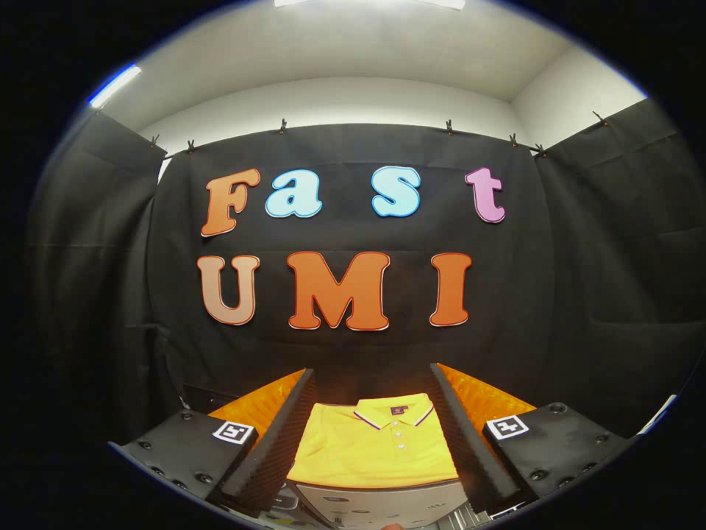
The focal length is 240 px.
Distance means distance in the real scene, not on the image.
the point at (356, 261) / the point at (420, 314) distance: 333 mm
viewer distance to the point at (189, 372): 865 mm
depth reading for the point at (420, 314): 851 mm
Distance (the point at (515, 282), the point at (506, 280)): 54 mm
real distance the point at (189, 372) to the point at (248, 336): 510 mm
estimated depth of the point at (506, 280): 847 mm
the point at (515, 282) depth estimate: 842 mm
